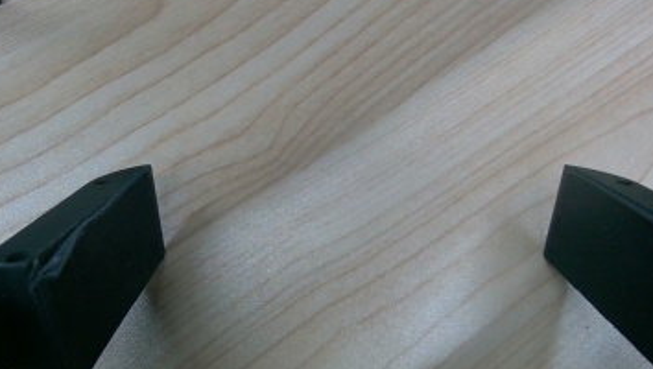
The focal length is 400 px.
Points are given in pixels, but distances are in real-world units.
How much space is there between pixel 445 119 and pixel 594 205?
52mm

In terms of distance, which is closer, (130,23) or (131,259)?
(131,259)

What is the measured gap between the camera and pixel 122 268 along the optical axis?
0.073 meters

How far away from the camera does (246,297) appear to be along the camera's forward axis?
9.8cm

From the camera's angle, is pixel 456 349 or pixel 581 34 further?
pixel 581 34

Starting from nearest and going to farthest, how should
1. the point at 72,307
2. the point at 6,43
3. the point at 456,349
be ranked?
the point at 72,307, the point at 456,349, the point at 6,43

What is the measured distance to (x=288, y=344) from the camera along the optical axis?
9.5cm

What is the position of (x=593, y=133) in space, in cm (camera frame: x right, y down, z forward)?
(8.1, -1.5, 12.2)

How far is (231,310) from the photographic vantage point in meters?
0.097

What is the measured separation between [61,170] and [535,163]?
5.33 inches

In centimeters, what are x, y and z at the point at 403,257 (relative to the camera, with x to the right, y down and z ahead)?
(2.0, 1.9, 10.4)

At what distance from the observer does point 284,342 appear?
9.5cm

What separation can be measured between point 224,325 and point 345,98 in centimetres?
7.3

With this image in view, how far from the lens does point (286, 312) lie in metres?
0.098

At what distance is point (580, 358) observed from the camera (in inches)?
3.78

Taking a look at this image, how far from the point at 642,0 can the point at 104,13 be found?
0.628 feet

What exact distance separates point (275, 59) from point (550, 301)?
0.104m

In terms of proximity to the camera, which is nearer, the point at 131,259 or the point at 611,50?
the point at 131,259

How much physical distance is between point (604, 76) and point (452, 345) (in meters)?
0.102

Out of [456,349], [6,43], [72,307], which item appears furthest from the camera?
[6,43]

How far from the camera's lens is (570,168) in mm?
86

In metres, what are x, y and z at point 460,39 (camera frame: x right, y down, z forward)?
(0.045, -0.049, 0.135)

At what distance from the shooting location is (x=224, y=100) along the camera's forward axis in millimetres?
121
